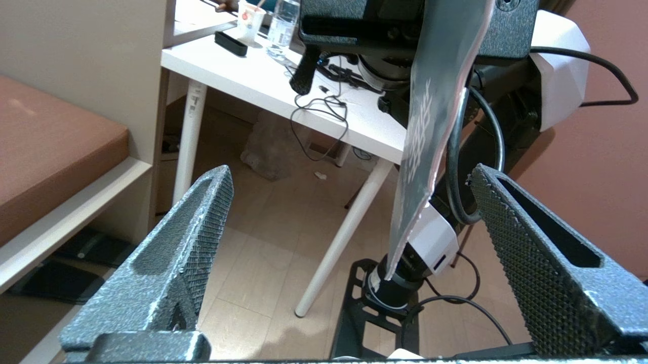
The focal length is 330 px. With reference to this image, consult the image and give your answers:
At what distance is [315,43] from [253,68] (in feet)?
2.176

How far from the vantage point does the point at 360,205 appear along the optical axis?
0.879m

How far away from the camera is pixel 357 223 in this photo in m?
0.912

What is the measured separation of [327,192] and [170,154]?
2.940 feet

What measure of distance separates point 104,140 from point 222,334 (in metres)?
0.662

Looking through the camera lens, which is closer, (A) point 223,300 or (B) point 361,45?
(B) point 361,45

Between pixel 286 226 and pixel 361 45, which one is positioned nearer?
pixel 361 45

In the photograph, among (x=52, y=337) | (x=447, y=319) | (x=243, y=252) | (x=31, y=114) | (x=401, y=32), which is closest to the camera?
(x=401, y=32)

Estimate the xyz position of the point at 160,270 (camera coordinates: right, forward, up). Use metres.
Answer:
(-0.039, 0.078, -0.020)

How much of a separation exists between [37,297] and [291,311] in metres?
0.734

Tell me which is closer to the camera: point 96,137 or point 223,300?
point 96,137

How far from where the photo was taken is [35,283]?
0.849 metres

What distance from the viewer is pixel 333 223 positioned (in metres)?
1.663

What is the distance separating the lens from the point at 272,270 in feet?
4.229

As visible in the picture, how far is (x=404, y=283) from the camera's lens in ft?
1.947

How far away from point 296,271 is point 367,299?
2.451 ft

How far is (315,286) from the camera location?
1084mm

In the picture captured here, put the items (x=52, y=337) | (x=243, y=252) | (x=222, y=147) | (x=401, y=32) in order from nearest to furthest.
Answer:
(x=401, y=32) < (x=52, y=337) < (x=243, y=252) < (x=222, y=147)

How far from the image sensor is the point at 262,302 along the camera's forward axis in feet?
3.830

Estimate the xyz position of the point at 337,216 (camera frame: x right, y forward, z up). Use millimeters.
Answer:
(67, 1717, -158)

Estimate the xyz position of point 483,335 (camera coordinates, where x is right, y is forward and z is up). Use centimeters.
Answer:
(71.3, 147.5, -67.6)

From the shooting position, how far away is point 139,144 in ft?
2.688

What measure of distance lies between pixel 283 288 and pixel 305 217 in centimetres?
43.1
